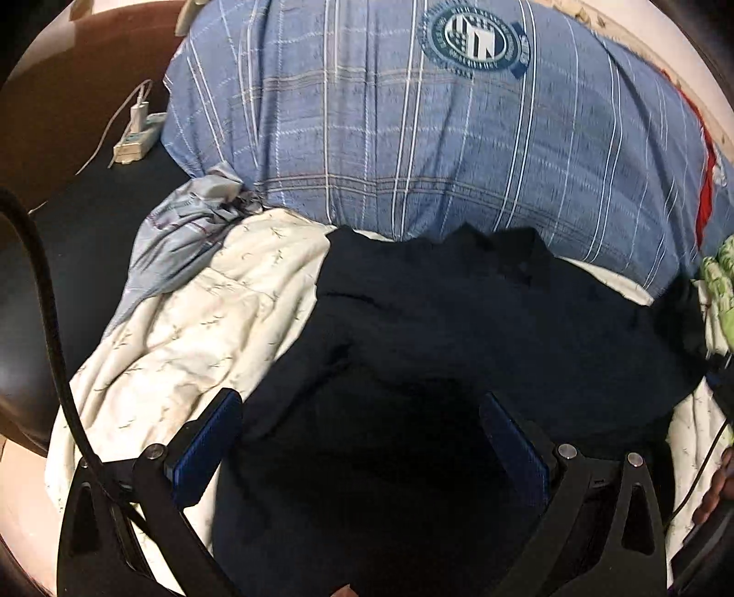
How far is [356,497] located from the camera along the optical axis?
0.487ft

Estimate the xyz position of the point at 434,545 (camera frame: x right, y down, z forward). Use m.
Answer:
(0.046, 0.150, 0.128)

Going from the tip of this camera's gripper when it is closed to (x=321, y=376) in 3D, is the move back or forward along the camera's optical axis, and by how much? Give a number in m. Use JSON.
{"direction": "forward", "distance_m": 0.069}

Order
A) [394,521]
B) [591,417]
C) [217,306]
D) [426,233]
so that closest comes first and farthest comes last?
[394,521], [591,417], [217,306], [426,233]

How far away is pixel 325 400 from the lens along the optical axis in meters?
0.19

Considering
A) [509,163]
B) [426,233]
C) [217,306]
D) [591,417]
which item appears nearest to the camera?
[591,417]

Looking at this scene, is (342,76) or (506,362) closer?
(506,362)

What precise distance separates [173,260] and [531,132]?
0.49m

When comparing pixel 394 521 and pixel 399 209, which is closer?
pixel 394 521

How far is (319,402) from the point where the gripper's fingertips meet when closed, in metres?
0.07

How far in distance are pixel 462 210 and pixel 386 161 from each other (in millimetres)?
124

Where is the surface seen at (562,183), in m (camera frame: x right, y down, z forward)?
(0.286, -0.177, 0.300)

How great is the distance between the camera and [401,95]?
301mm

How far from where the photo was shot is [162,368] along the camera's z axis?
0.693ft

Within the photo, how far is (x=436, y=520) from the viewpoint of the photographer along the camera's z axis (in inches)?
5.51

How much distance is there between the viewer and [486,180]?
0.33 meters

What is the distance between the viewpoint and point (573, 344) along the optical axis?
0.21 m

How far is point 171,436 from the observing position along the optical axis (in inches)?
6.99

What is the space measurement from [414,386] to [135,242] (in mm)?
367

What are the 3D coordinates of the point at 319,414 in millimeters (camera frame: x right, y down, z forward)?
(-29, 72, 182)

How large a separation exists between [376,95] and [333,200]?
17.0cm

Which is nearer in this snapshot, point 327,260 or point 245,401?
point 245,401

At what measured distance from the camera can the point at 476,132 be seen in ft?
0.99

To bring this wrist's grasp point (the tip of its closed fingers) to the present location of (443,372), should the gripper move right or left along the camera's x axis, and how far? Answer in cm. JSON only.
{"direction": "right", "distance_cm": 5.8}

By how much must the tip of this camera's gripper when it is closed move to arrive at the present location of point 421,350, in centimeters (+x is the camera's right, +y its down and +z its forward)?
(4.4, -0.4, 7.2)

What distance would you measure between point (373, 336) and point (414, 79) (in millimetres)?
341

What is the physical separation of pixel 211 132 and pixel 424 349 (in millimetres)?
472
